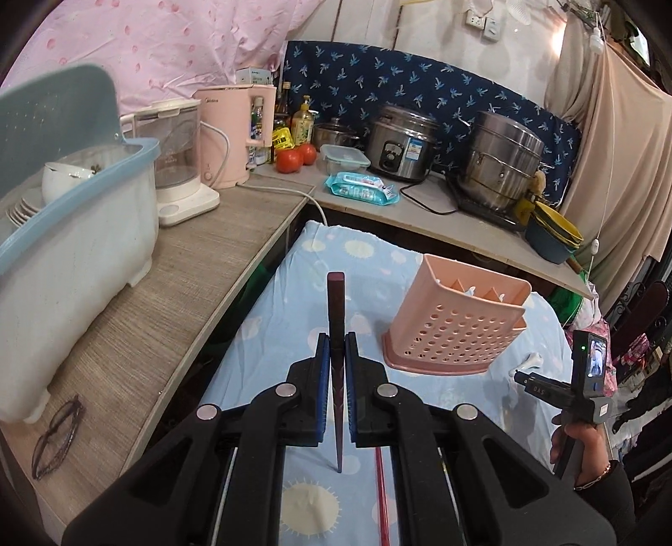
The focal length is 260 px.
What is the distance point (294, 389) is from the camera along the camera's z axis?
0.074 meters

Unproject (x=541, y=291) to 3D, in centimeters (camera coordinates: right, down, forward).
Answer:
(77.2, 7.2, 74.8)

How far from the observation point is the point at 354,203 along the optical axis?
2.149 ft

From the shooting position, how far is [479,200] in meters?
0.767

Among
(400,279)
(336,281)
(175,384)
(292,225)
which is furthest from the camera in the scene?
(292,225)

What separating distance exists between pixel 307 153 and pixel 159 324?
71.7cm

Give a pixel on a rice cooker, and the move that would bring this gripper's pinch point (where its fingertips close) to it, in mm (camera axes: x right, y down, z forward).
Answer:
[399,142], offset (209, -466, 636)

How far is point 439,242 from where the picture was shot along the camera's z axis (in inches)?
25.34

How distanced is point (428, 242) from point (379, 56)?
0.837 meters

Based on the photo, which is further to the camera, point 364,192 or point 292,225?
point 364,192

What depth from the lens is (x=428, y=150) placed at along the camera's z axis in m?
0.805

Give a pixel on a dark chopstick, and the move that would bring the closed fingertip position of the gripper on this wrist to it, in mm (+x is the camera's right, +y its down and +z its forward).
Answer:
(337, 311), offset (0, -19, -24)

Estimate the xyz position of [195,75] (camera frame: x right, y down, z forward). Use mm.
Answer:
(-389, -543, 476)

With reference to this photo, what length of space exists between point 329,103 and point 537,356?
119.9 cm

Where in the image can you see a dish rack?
(80, 234)

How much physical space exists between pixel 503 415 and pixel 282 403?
0.381 m

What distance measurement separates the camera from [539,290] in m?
0.742

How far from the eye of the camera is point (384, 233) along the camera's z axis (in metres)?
0.659

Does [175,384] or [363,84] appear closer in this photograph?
[175,384]

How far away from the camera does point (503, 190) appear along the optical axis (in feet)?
2.280

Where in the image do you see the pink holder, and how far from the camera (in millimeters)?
(455, 323), 268 millimeters
